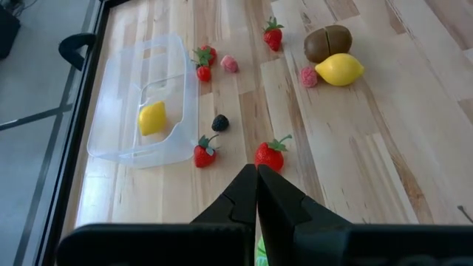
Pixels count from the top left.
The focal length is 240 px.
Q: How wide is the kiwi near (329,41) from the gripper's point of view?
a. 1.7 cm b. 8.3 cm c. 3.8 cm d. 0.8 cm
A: c
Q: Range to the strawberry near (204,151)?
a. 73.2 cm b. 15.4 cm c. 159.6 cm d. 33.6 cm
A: d
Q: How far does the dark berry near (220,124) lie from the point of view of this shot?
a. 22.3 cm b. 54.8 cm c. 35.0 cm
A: c
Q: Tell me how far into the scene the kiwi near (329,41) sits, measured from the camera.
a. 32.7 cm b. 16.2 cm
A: a
